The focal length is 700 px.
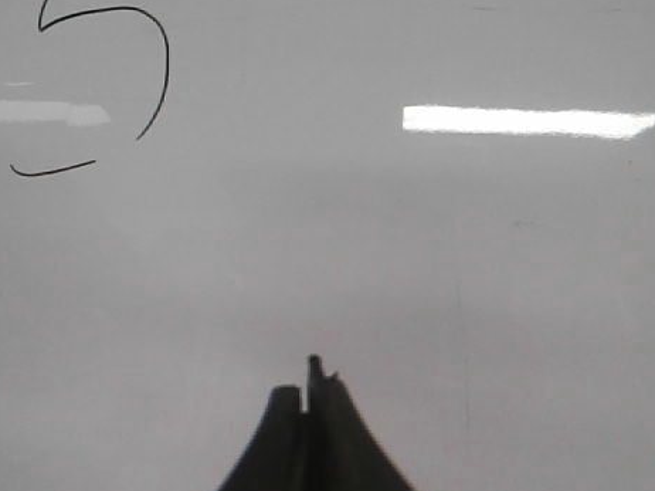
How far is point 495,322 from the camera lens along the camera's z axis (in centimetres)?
33.7

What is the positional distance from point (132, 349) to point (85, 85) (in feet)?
0.47

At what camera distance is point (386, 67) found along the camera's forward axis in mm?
344

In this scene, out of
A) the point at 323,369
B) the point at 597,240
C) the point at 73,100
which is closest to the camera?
the point at 597,240

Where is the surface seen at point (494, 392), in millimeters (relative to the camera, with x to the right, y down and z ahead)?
(79, 70, 336)

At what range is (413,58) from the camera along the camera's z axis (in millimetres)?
342

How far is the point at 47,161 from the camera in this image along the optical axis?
14.99 inches

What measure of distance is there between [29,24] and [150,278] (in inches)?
6.11

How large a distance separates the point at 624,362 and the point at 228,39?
24.7 centimetres

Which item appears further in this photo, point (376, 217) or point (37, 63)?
point (37, 63)

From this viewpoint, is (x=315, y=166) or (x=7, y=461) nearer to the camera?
(x=315, y=166)

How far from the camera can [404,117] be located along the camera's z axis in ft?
1.13

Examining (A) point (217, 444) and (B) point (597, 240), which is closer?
(B) point (597, 240)

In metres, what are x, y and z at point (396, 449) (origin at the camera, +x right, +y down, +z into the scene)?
(0.034, 0.100, 0.344)

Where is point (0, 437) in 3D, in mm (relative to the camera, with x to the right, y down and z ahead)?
(-185, 109, 392)

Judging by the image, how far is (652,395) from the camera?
1.060 feet

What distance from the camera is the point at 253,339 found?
359 mm

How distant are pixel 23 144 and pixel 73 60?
5.4 centimetres

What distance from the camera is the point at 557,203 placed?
332 millimetres

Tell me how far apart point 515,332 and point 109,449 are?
0.22 meters

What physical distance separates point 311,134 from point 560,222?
0.13 m

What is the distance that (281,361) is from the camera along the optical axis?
35.6cm

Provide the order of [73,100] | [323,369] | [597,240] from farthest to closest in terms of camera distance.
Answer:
[73,100]
[323,369]
[597,240]
